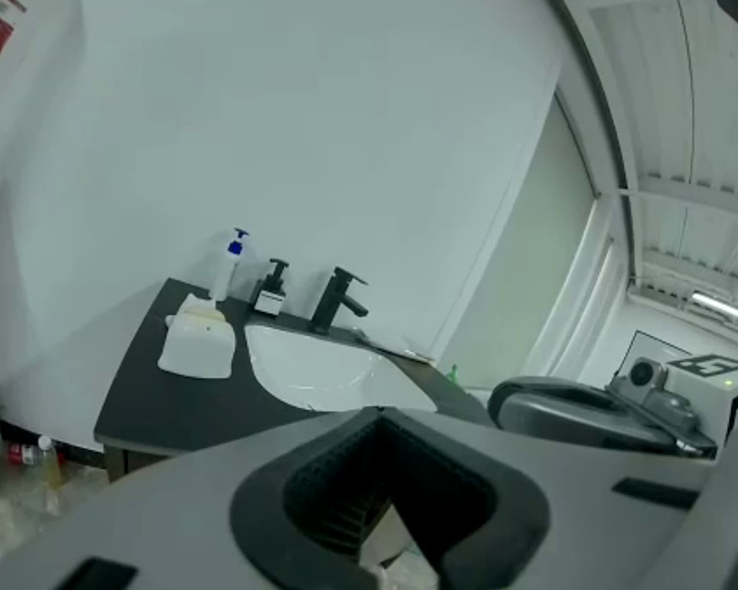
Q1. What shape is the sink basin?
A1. It is a rounded, bowl-like shape with curved edges.

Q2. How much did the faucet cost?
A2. Can't tell from the photo.

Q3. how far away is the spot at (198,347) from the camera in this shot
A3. About 303 mm.

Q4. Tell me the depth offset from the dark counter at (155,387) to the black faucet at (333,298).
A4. About 455 mm.

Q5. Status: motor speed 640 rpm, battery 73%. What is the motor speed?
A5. The motor speed is 640 rpm.

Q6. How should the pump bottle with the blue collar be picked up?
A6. Grip it around the body and keep it upright, without pressing the pump.

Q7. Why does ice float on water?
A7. Ice floats because it is less dense than liquid water.

